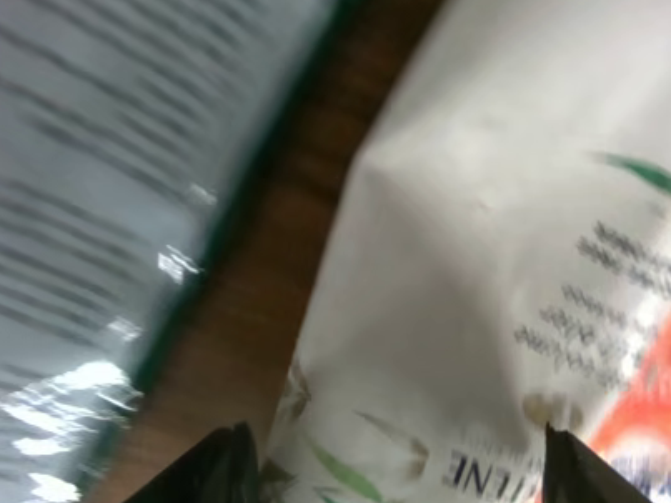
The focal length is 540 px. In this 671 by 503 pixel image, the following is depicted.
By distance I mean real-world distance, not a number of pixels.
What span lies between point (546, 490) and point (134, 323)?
0.08 metres

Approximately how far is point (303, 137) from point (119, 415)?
71 mm

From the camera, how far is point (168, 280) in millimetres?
109

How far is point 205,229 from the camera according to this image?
107 millimetres

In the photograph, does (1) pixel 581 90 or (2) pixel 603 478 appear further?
(1) pixel 581 90

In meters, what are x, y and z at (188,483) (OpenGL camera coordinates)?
(-0.020, -0.031, -0.074)

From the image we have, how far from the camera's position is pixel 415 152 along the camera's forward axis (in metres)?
0.10

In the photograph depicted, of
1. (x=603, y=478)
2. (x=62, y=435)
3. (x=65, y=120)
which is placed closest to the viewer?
(x=603, y=478)

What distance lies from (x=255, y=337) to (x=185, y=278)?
0.02 meters

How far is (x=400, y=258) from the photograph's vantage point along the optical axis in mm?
99

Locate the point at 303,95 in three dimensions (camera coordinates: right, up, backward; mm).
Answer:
(-6, 30, -107)

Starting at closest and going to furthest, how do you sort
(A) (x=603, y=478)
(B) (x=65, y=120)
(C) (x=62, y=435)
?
(A) (x=603, y=478) → (B) (x=65, y=120) → (C) (x=62, y=435)

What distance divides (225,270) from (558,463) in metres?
0.07

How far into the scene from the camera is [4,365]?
107 millimetres

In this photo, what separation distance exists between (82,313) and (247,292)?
0.03 m

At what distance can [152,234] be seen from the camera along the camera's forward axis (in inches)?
4.09

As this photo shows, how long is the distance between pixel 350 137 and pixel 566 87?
0.04 m

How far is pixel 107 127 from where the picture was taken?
0.10m

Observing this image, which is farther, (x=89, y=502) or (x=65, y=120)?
(x=89, y=502)

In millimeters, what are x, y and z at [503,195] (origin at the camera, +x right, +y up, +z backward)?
(31, 10, -97)

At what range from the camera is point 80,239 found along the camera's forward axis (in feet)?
0.33

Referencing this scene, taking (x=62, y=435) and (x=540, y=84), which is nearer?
(x=540, y=84)

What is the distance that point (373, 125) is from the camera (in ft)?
0.37
